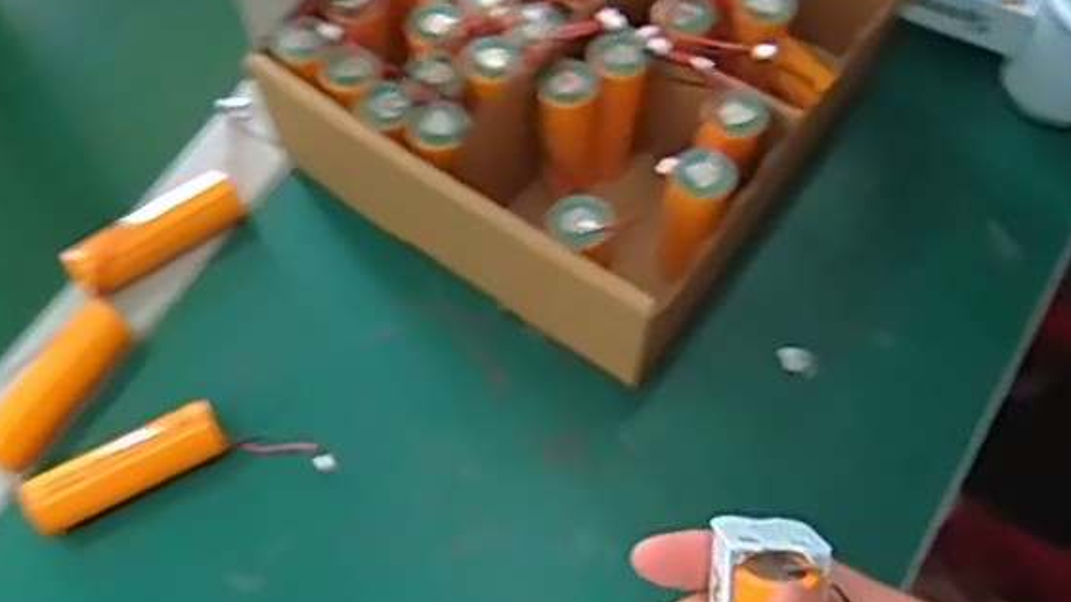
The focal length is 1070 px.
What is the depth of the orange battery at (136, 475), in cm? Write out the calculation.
Edge pixels: (25, 516), (221, 423)
Real size ≈ 8.1 cm
Size in the image = sqrt((221 - 25)^2 + (516 - 423)^2) = 217 px
Depth = focal length * real size / size in the image = 1070 * 8.1 / 217 = 39.9 cm
